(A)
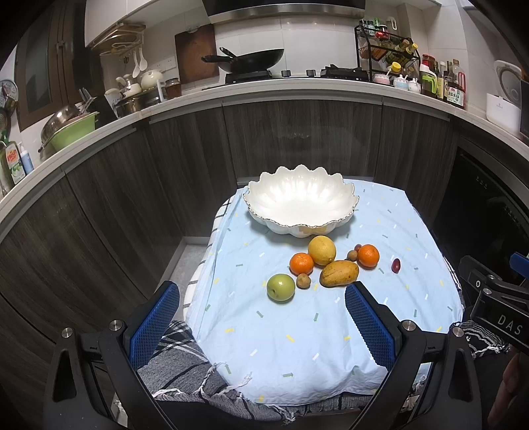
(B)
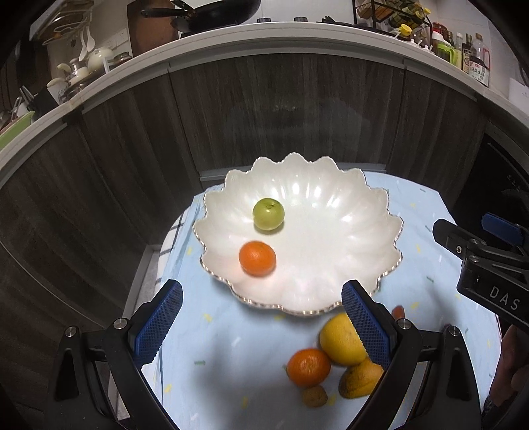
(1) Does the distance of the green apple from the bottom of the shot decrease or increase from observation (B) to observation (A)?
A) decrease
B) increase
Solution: A
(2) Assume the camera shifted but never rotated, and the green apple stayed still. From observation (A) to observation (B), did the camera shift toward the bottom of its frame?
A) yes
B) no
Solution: A
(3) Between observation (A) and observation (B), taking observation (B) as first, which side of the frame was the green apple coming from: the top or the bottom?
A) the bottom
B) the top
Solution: B
